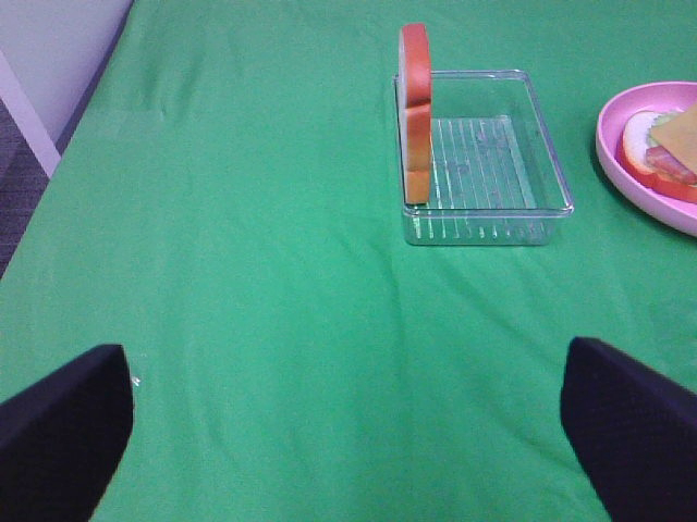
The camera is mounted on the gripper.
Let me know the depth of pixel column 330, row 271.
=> around 44.4 cm
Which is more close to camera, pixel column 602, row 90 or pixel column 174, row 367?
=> pixel column 174, row 367
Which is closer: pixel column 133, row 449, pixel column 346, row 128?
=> pixel column 133, row 449
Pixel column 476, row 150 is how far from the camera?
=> around 53.7 cm
